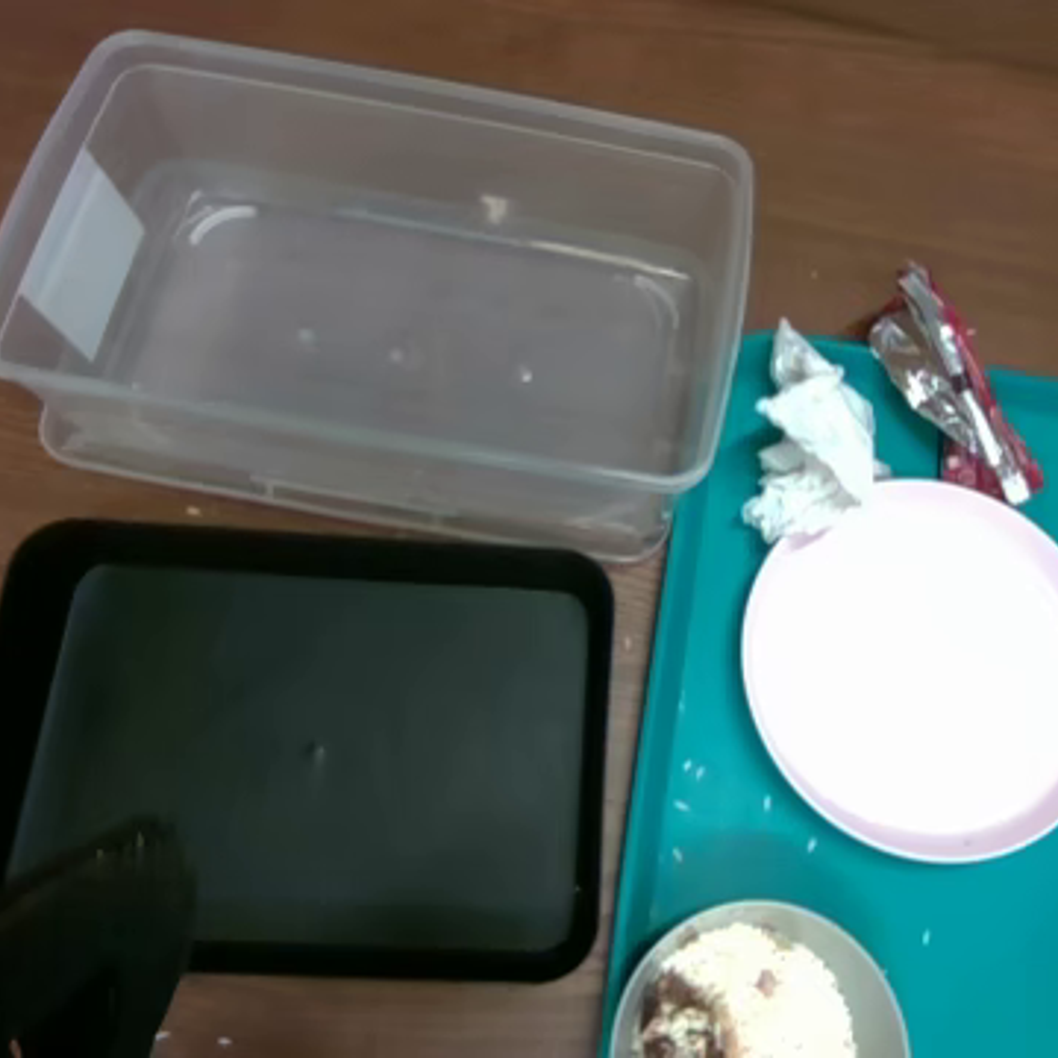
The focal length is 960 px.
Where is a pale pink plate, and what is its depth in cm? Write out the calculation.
Location: (927, 645)
Edges: (840, 522), (1031, 840)
Apparent span = sqrt((1031 - 840)^2 + (840 - 522)^2) = 371 px
True span ≈ 17.6 cm
Depth = focal length * true span / apparent span = 960 * 17.6 / 371 = 45.5 cm
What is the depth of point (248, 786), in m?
0.433
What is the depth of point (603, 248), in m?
0.534
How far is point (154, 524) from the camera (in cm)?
44.8
